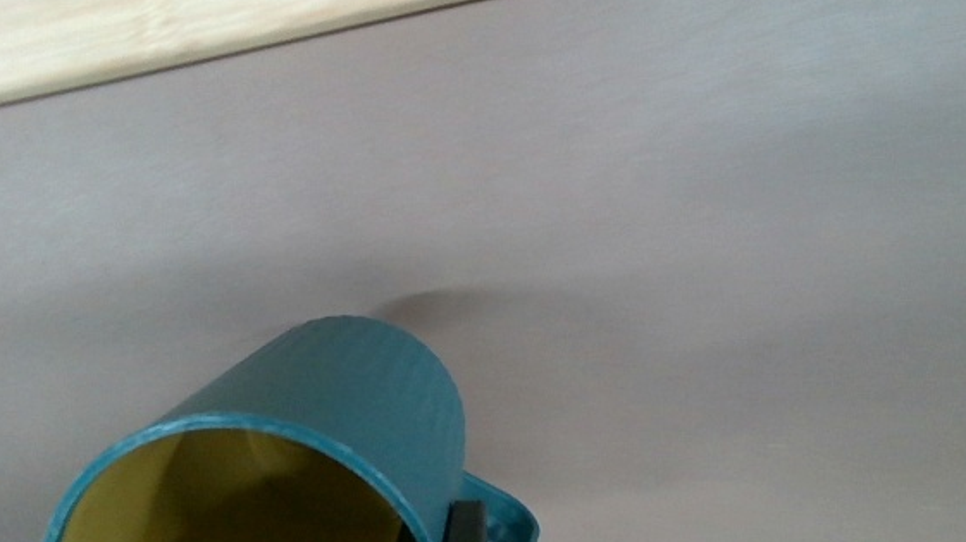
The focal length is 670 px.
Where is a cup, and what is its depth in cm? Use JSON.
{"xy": [284, 479], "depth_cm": 22.3}
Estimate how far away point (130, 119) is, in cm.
24.6
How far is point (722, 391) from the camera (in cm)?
25.9
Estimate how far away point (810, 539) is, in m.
0.27
